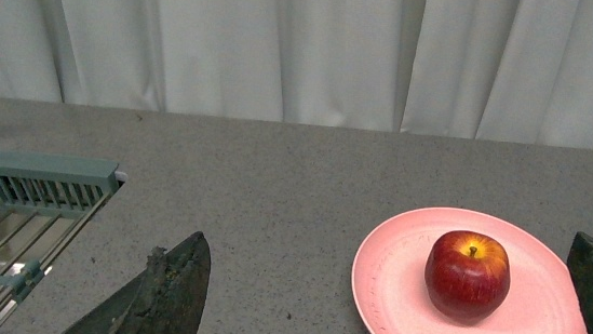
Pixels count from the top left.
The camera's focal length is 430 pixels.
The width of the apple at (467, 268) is 7.3 cm.
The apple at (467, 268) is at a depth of 37.3 cm.
